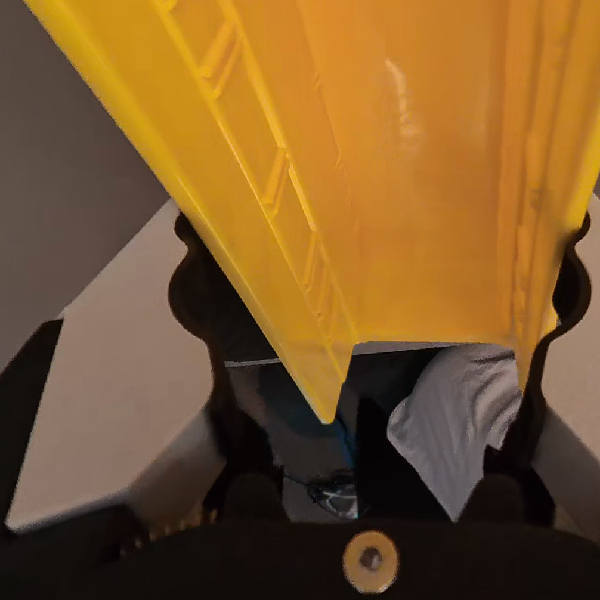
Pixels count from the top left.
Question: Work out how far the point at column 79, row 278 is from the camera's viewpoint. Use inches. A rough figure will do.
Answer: Around 22 in.

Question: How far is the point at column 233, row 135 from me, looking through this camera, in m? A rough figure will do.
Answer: It's 0.14 m away.

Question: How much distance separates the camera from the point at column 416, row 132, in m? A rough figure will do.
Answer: Estimated at 0.22 m.

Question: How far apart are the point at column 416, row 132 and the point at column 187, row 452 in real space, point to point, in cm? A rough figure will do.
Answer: I get 19 cm.

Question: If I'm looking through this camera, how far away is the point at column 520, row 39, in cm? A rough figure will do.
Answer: I'd say 13 cm.

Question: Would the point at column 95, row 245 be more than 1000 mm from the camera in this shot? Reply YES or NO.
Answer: NO

